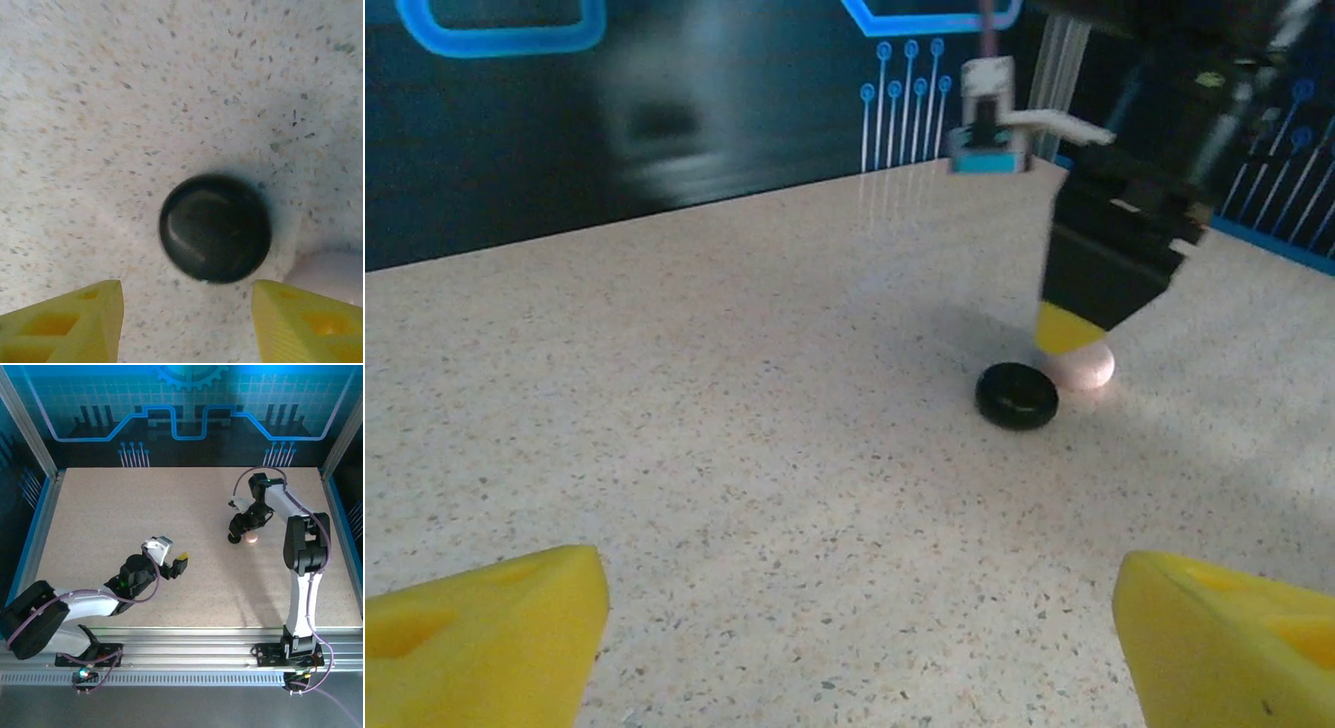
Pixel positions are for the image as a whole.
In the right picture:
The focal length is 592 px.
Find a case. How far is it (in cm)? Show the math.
Location: (1015, 396)
Edge pixels: (975, 396), (1058, 396)
Span in the image = 1058 - 975 = 83 px
True span ≈ 4.9 cm
Distance from the camera = focal length · true span / span in the image = 592 · 4.9 / 83 = 34.9 cm
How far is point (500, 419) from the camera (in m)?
0.331
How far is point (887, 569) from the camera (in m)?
0.270
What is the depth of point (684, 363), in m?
0.380
